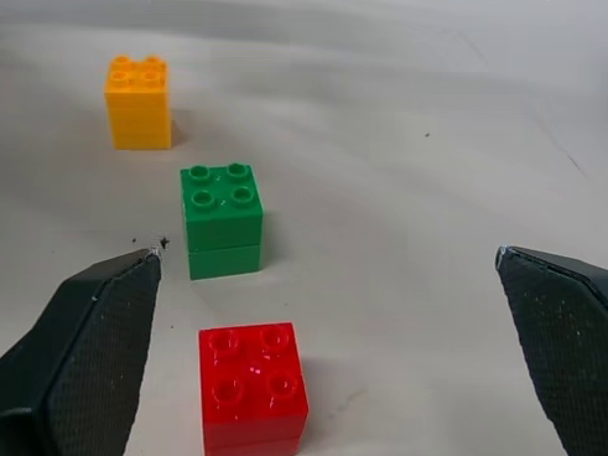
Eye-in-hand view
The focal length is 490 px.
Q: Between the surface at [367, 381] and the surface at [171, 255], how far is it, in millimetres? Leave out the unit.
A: 100
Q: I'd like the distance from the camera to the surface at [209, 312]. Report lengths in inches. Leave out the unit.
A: 8.0
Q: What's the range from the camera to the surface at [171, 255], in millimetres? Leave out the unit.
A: 219
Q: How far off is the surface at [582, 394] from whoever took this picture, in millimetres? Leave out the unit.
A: 77
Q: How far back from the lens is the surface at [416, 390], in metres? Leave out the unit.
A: 0.189
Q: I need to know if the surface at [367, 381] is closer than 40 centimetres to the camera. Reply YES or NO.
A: YES
